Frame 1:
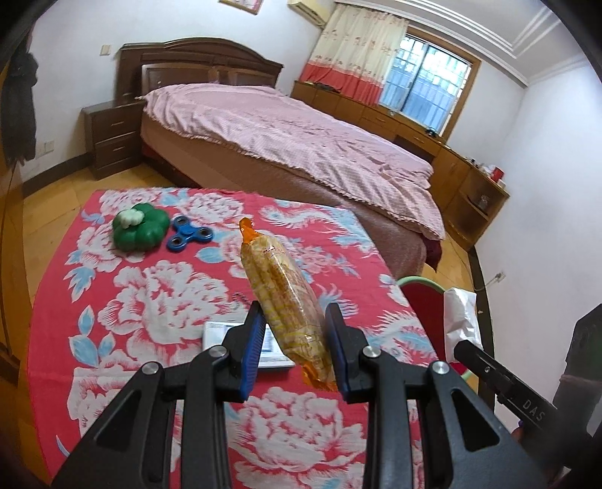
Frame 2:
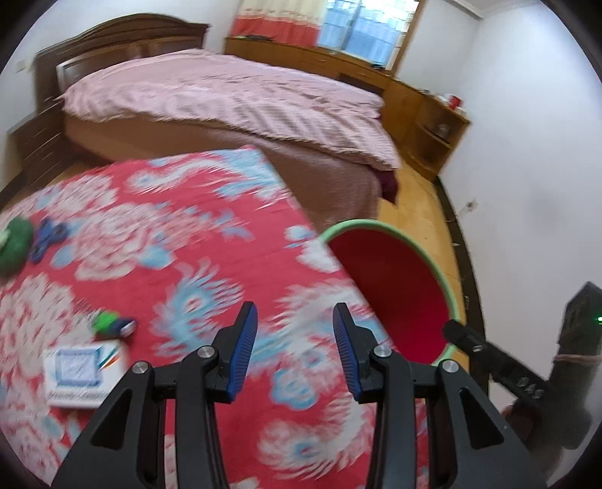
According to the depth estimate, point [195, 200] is 261 mm from the camera.
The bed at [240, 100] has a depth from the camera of 684 mm.
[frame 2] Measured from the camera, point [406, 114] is 2126 mm away.
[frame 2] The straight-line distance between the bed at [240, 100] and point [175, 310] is 781 mm.
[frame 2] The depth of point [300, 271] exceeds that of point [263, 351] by 61 mm.
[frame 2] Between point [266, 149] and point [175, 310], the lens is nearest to point [175, 310].
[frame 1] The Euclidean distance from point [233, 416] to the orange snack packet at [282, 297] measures 156 mm.
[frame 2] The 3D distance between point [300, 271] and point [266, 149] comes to 542 mm.
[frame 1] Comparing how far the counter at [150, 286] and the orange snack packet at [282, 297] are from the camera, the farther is the counter.
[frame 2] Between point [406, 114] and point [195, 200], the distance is 2750 mm.
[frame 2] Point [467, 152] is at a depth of 1491 mm.
